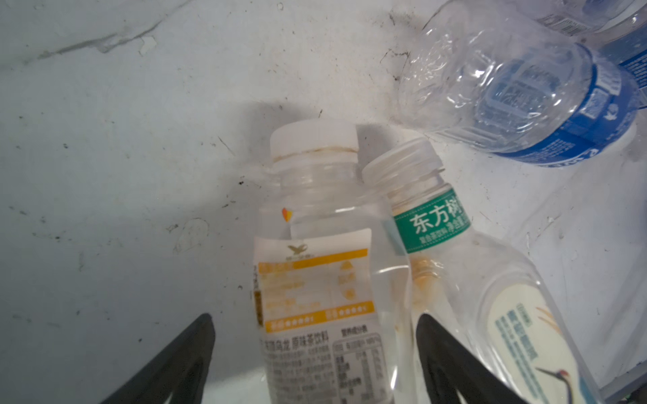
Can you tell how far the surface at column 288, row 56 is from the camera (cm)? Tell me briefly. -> Maybe 13.3 centimetres.
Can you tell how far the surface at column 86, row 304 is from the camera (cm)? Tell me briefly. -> Maybe 10.2 centimetres.
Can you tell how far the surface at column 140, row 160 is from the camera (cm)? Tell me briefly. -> Maybe 11.0 centimetres.
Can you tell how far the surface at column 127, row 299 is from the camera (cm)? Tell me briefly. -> Maybe 10.6 centimetres.
